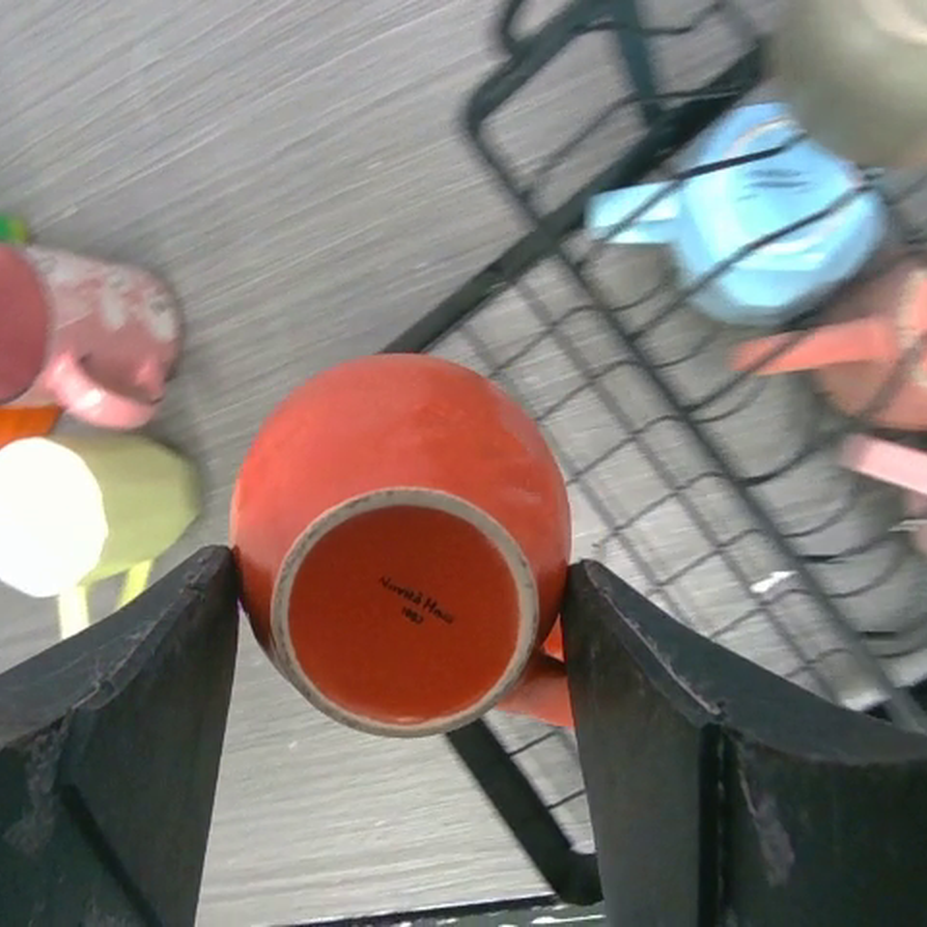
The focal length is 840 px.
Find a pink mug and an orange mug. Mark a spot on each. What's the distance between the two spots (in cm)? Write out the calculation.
Pink mug: at (51, 323), depth ~ 41.9 cm
Orange mug: at (396, 506), depth ~ 12.3 cm
Offset across the image ~ 19.9 cm
Depth offset = 41.9 - 12.3 = 29.6 cm
Distance = sqrt(offset across the image**2 + depth offset**2) = sqrt(19.9**2 + 29.6**2) = 35.7 cm
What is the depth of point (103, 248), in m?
0.54
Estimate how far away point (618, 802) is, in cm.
10.4
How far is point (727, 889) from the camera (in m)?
0.07
